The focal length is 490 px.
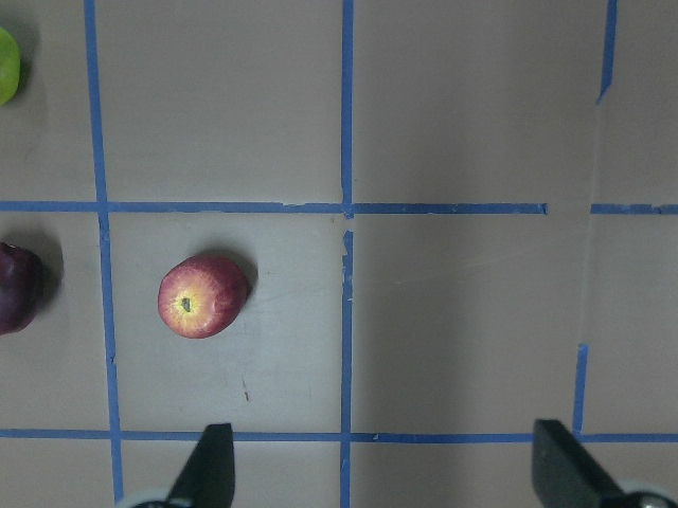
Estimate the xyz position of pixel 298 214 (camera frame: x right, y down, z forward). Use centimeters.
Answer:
(-4.2, -4.1, 47.8)

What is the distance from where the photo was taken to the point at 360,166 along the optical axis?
472mm

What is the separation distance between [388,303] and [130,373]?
0.893ft

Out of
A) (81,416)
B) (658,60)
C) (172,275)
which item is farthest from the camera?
(81,416)

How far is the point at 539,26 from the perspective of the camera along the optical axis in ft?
1.484

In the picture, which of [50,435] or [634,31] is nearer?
[634,31]

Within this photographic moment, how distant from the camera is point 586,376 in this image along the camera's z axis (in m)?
0.502

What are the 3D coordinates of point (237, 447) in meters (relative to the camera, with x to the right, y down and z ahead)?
(-0.109, 0.200, 0.514)

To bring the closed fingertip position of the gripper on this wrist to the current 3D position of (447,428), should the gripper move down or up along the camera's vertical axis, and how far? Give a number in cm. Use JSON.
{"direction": "down", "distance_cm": 12.1}

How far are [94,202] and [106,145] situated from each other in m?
0.057

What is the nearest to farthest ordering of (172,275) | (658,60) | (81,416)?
(172,275) < (658,60) < (81,416)

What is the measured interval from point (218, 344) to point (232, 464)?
1.199ft

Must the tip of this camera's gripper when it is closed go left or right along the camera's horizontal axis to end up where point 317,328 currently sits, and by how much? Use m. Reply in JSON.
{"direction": "left", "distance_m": 0.037}

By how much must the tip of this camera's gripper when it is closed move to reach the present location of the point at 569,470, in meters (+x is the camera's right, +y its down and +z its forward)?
(0.044, -0.005, -0.040)

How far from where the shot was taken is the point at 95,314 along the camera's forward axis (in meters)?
0.494

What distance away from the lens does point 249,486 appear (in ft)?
1.706

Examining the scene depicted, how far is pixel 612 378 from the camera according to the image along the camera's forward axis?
19.77 inches

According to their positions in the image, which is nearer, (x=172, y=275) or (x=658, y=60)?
(x=172, y=275)

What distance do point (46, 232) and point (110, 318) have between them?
104mm

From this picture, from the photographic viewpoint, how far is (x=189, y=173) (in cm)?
47.3

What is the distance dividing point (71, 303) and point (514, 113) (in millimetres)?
471

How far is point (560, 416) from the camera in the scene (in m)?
0.508

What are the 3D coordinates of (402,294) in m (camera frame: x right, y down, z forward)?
(0.060, 0.039, 0.490)

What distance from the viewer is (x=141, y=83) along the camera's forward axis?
461 millimetres

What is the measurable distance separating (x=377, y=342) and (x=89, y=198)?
31.6 cm

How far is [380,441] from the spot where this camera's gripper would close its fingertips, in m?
0.379
